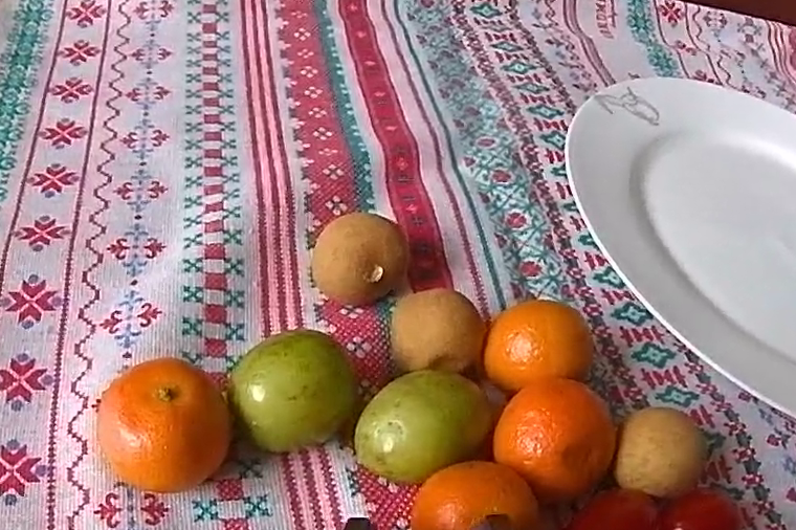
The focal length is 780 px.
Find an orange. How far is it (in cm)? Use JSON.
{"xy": [167, 426], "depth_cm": 17.3}
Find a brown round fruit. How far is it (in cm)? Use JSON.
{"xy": [358, 261], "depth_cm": 22.7}
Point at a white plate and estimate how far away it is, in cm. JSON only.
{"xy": [766, 242], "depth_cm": 30.4}
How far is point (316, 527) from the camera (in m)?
0.192
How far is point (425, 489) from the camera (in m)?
0.180
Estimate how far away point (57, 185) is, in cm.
24.6
